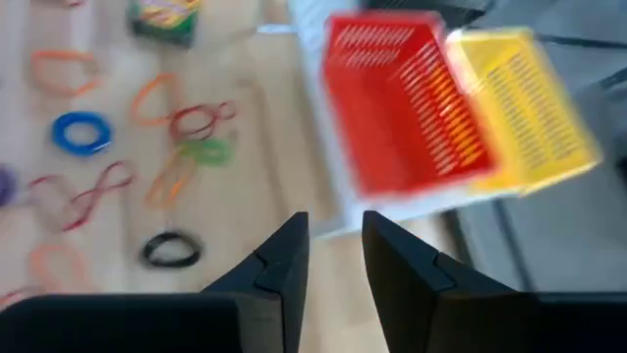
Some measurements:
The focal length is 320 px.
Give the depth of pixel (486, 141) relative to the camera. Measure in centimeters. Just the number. 26.6
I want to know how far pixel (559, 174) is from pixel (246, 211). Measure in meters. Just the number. 0.330
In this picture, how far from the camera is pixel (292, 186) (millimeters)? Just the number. 402
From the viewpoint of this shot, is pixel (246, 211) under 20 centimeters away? No
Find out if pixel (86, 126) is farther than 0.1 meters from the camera Yes
